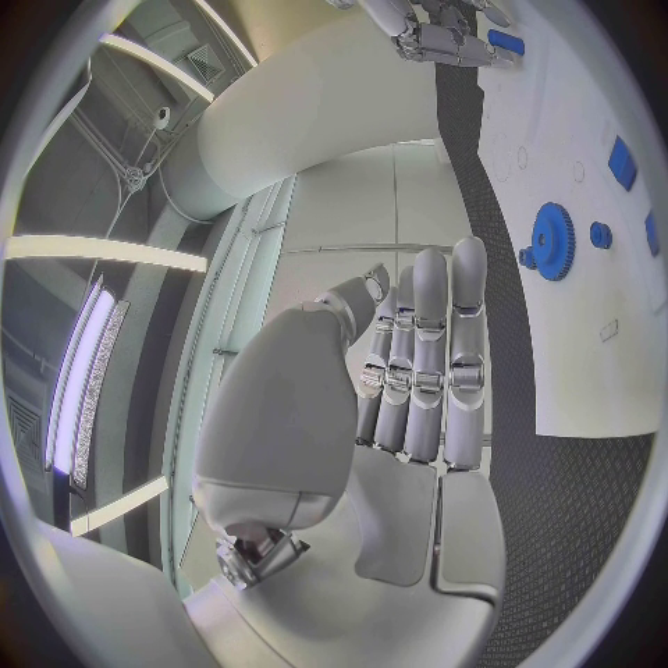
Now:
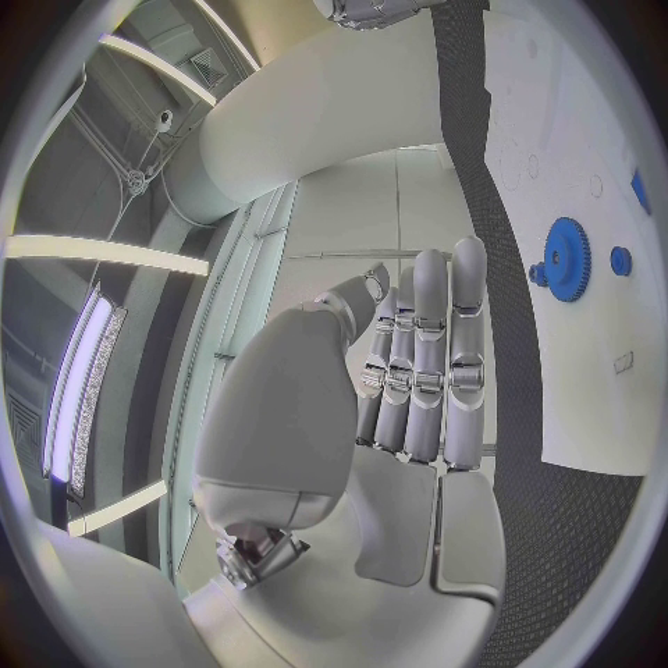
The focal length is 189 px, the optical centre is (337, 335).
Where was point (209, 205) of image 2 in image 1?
[207, 201]
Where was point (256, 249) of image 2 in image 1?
[255, 244]
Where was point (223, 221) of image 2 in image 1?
[221, 217]
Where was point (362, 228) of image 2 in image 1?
[360, 223]
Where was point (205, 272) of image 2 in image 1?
[203, 268]
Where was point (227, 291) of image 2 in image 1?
[226, 287]
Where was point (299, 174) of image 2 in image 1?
[297, 169]
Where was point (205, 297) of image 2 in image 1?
[203, 293]
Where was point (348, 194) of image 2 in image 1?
[346, 188]
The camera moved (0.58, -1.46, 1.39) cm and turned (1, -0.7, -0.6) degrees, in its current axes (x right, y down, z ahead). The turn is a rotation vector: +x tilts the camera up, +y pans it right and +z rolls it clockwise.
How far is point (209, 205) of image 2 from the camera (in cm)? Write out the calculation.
Same point in image 1: (207, 201)
Lens distortion: too large to triangulate
Estimated depth ≈ 119.7 cm
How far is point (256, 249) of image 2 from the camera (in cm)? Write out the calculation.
Same point in image 1: (255, 244)
Lens distortion: too large to triangulate
Estimated depth ≈ 161.3 cm
